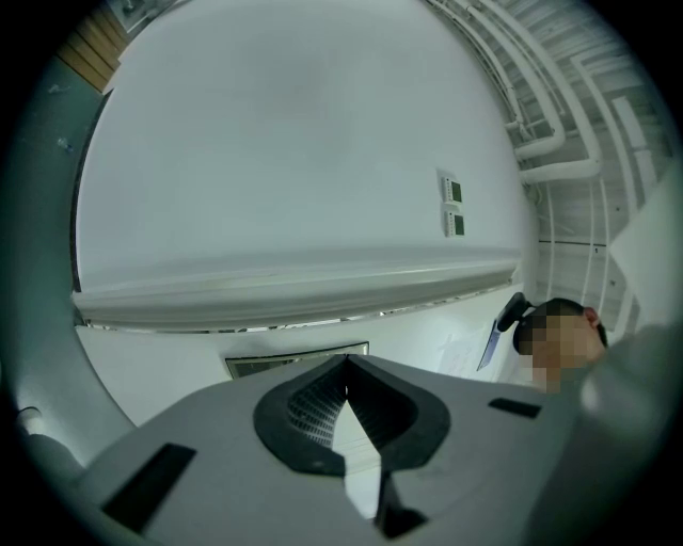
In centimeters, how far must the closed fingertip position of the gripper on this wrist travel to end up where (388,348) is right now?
39.6

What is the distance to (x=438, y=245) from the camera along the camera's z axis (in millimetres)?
473

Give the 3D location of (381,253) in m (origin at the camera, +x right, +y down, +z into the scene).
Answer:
(0.089, -0.054, 0.415)

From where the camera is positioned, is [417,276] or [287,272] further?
[417,276]

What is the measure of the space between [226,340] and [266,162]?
0.430m

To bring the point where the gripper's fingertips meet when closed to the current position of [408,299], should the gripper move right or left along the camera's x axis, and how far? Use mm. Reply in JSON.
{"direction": "right", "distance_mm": 170}

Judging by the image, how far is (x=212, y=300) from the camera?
305 mm

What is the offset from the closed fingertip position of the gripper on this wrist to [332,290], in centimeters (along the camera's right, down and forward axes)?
(-4.5, -1.2, 27.2)

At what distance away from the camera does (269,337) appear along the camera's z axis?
33.7cm

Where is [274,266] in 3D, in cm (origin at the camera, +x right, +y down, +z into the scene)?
(-16.5, -1.7, 34.4)

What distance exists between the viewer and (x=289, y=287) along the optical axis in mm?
352

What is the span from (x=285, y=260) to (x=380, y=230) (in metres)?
0.249

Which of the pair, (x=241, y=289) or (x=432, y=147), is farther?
(x=432, y=147)

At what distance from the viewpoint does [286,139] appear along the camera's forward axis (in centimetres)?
30.8

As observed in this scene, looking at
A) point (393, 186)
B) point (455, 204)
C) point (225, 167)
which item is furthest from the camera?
point (455, 204)

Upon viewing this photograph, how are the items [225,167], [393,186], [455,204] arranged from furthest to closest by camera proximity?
1. [455,204]
2. [393,186]
3. [225,167]

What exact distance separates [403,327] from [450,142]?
2.320ft

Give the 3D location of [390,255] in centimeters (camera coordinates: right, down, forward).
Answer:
(11.4, -4.9, 42.3)

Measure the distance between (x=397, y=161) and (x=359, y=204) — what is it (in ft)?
0.623

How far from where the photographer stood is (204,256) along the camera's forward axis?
0.970 ft

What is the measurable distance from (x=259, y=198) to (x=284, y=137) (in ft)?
0.562

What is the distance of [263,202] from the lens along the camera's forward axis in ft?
1.048

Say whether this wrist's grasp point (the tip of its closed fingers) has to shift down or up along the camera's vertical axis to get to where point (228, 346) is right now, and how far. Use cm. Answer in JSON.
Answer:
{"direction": "down", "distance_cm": 12.1}

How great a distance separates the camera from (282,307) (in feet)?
1.156

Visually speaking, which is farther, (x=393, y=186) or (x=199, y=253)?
(x=393, y=186)

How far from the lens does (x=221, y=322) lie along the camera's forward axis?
30.6 cm

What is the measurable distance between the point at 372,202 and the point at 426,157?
0.898 ft
